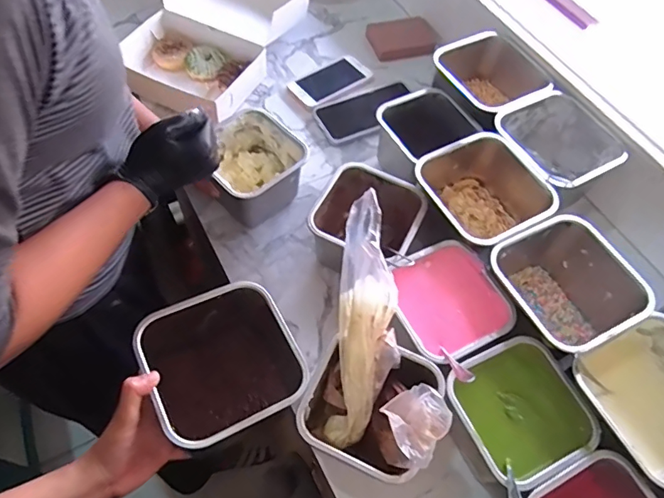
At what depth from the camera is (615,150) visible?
63.3 centimetres

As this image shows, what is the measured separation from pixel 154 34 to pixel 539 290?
70.6 cm

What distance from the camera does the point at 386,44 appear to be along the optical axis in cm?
84.9

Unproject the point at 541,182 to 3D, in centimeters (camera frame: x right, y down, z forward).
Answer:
(25.4, -8.0, 58.4)

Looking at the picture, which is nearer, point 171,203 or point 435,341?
point 435,341

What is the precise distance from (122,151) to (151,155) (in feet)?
0.182

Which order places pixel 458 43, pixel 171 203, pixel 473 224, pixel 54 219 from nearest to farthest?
pixel 54 219 → pixel 473 224 → pixel 458 43 → pixel 171 203

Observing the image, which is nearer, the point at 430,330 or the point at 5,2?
the point at 5,2

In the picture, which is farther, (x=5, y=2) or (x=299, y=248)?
(x=299, y=248)

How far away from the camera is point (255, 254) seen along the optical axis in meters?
0.630

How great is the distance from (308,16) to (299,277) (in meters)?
0.532

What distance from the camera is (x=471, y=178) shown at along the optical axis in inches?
26.63

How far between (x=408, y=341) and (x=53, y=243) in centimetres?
33.5

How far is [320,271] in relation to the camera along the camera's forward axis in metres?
0.623

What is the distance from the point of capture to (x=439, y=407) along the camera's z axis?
0.402 metres

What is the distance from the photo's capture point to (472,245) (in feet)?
1.759

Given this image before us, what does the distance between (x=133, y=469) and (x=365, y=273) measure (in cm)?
27.6

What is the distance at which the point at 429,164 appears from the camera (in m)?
0.613

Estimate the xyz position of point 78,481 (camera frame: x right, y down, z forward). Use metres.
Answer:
(-0.210, 0.192, 0.400)

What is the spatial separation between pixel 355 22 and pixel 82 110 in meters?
0.644

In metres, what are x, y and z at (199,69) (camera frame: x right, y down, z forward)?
(-0.212, -0.289, 0.776)

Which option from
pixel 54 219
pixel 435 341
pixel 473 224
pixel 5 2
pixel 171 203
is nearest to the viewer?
pixel 5 2

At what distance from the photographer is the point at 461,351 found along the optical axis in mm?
485
